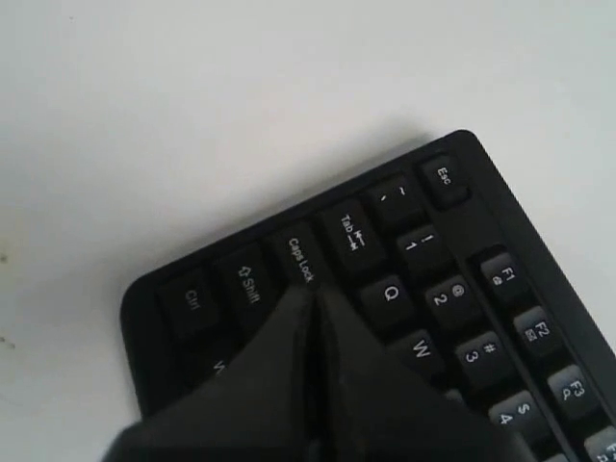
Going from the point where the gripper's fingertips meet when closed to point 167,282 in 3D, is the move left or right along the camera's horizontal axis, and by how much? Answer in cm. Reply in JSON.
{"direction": "left", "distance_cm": 4.9}

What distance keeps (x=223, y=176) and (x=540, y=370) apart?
12.9 centimetres

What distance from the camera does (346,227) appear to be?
161 millimetres

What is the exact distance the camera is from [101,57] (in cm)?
20.6

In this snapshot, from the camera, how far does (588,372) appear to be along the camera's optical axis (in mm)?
147

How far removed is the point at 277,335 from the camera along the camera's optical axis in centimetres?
8.9

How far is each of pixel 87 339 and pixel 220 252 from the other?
0.192 feet

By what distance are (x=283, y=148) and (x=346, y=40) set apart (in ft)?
0.189

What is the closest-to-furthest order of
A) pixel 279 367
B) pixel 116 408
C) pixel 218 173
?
pixel 279 367 < pixel 116 408 < pixel 218 173

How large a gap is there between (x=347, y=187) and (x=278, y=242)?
3.2cm

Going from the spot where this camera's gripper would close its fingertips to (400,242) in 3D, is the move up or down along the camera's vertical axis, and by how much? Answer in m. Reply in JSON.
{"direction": "up", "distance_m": 0.023}

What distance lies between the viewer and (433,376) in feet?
0.481

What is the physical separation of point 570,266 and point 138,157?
0.171 metres

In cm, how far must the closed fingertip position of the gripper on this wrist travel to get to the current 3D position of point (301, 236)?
4.8

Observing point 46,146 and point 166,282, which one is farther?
point 46,146

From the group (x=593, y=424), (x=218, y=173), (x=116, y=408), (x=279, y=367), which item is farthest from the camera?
(x=218, y=173)

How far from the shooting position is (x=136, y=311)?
16.0 cm

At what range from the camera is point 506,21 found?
0.687ft

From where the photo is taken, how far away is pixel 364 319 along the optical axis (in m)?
0.152

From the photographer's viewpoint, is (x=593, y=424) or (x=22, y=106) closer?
(x=593, y=424)

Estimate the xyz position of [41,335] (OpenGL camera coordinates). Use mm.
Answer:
(-95, -44, -171)

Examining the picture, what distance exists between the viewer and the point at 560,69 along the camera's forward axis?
0.202 meters

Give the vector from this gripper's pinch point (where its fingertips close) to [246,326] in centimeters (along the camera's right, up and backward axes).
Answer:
(-2.1, -0.3, -3.2)

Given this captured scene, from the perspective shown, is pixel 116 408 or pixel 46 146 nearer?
pixel 116 408

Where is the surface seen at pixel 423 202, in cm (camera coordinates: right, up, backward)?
(4.0, 0.3, -16.5)

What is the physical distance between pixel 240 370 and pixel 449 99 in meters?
0.159

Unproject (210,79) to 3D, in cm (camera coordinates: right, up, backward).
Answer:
(-4.2, 5.6, -20.3)
